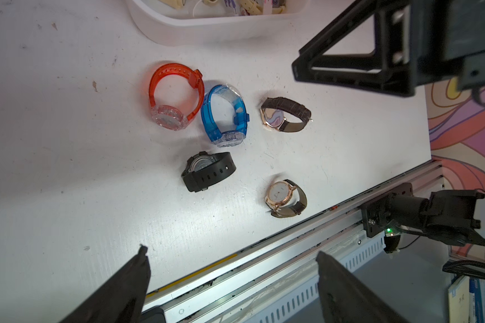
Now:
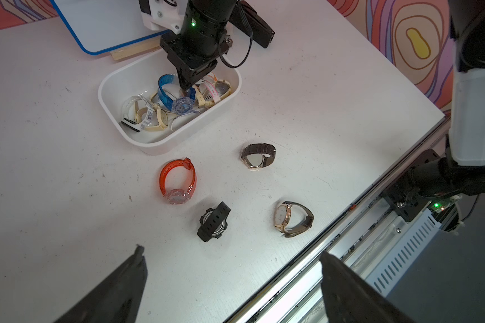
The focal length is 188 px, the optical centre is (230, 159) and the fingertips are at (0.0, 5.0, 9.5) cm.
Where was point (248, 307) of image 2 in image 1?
[208, 270]
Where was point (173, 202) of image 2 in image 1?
[161, 122]
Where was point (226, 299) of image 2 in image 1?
[189, 258]
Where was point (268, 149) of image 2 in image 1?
[304, 114]
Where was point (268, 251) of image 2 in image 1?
[248, 223]
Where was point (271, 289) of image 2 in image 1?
[237, 260]
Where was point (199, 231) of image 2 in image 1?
[186, 175]
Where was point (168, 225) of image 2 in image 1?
[144, 149]
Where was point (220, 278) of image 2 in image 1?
[189, 234]
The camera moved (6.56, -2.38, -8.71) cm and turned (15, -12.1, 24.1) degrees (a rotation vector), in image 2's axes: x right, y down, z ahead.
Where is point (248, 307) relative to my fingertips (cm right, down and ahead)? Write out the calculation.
Match in image 1: (208, 270)
Lens distortion: small
Corrected for the turn = (208, 270) rotated by (-15, 12.1, -24.1) degrees = (318, 344)
Parallax in x = 318 - 248 = 70 px
Pixels from centre = 318 - 230 = 88 px
Depth = (focal length * move right - pixels from centre * move ahead) / parallax = (188 * 6.56 - 88 * (-8.71)) / 70 = (1233.28 - (-766.48)) / 70 = 1999.76 / 70 = 28.6 cm
Right of the camera ≈ 2.7 cm
Down from the camera ≈ 21.2 cm
Offset = (right, down, depth) - fingertips = (2.7, 21.2, 28.6) - (0.0, 5.0, 9.5) = (2.7, 16.2, 19.1) cm
Is that point where the fingertips would close? no
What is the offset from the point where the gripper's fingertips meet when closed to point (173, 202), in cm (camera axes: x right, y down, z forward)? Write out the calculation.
Match in image 1: (161, 122)
Lens distortion: small
Corrected for the turn = (161, 122) rotated by (-15, 12.1, -24.1) degrees = (204, 193)
Parallax in x = 204 - 173 = 31 px
Pixels from centre = 204 - 230 = -26 px
Depth = (focal length * move right - pixels from centre * move ahead) / parallax = (188 * 6.56 - (-26) * (-8.71)) / 31 = (1233.28 - 226.46) / 31 = 1006.82 / 31 = 32.5 cm
Right of the camera ≈ -9.9 cm
Down from the camera ≈ 6.9 cm
Offset = (right, down, depth) - fingertips = (-9.9, 6.9, 32.5) - (0.0, 5.0, 9.5) = (-9.9, 1.9, 23.0) cm
Is that point where the fingertips would close? no
